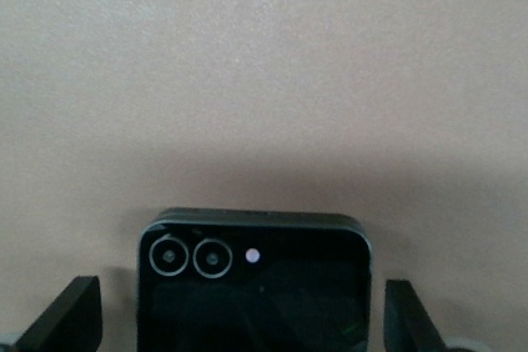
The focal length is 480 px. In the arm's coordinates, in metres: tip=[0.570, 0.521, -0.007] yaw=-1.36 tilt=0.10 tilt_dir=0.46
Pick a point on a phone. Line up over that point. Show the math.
Phone: pixel (255, 300)
Spot straight below the gripper: (247, 291)
Offset right in the picture ~ 0.005 m
Offset up in the picture ~ 0.007 m
Picture right, in the arm's axes = (cos(yaw), sin(yaw)) = (cos(-1.36), sin(-1.36)) = (0.209, -0.978)
Picture up, in the arm's axes = (-sin(yaw), cos(yaw)) = (0.978, 0.209)
Move = offset right * picture right + offset up * picture up = 0.005 * (0.209, -0.978) + 0.007 * (0.978, 0.209) = (0.008, -0.003) m
New position = tip + move = (0.570, 0.521) + (0.008, -0.003) = (0.578, 0.518) m
Length of the move = sqrt(0.008**2 + (-0.003)**2) = 0.009 m
Lined up before moving (within 0.02 m)? 0.009 < 0.02, so yes
